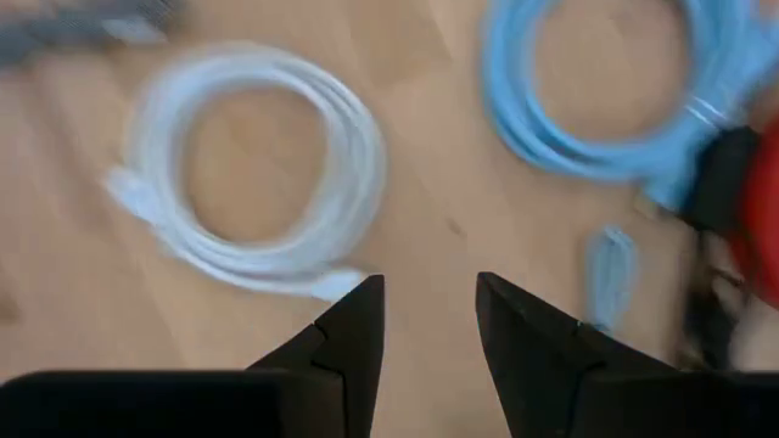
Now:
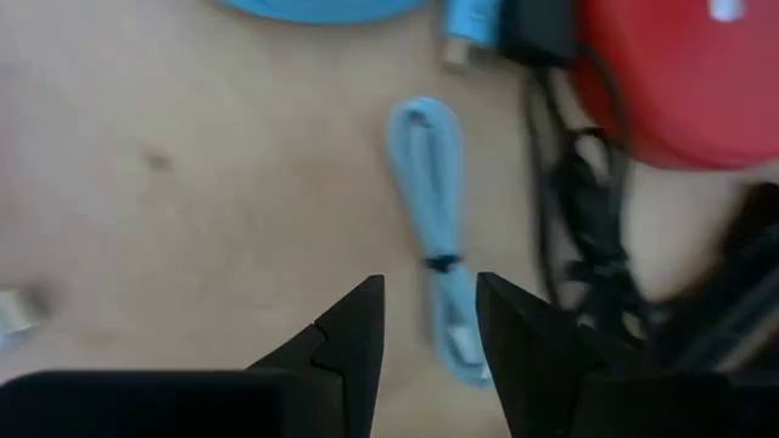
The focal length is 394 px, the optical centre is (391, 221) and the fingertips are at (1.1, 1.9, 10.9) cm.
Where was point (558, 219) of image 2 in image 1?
[686, 325]
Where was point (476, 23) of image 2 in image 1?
[667, 196]
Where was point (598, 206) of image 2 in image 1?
[722, 328]
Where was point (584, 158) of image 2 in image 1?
[715, 291]
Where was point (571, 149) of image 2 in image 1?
[710, 283]
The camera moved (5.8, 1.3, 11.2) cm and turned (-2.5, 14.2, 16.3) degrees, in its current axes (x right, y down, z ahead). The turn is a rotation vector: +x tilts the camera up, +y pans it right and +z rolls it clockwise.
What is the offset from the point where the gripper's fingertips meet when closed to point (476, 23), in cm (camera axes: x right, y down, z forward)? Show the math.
Same point in image 1: (667, 196)
Lens distortion: small
With the camera's turn undone = (667, 196) rotated by (2.5, -14.2, -16.3) degrees = (526, 128)
Parallax in y = 128 - 23 = 105 px
Pixels from centre = 128 - 221 = -93 px
Depth = (focal length · move down - pixels from centre · move ahead) / parallax = (394 · 1.3 - (-93) · 11.2) / 105 = (512.2 - (-1041.6)) / 105 = 1553.8 / 105 = 14.8 cm
Right of the camera = (x - centre x) · depth / focal length = (476 - 391) · 14.8 / 394 = 3.2 cm
Down from the camera = (y - centre y) · depth / focal length = (23 - 221) · 14.8 / 394 = -7.4 cm
From the fingertips = (right, down, depth) - fingertips = (3.2, -7.4, 14.8) - (1.1, 1.9, 10.9) = (2.1, -9.3, 3.9) cm
Between the fingers? no
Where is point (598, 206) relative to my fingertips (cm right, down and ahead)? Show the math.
Same point in image 1: (722, 328)
Lens distortion: small, but the shift is too small to rely on once the turn is undone
Depth by eye ≈ 16.7 cm
Right of the camera = (x - centre x) · depth / focal length = (598 - 391) · 16.7 / 394 = 8.8 cm
Down from the camera = (y - centre y) · depth / focal length = (206 - 221) · 16.7 / 394 = -0.6 cm
From the fingertips = (right, down, depth) - fingertips = (8.8, -0.6, 16.7) - (1.1, 1.9, 10.9) = (7.7, -2.5, 5.8) cm
Between the fingers? no
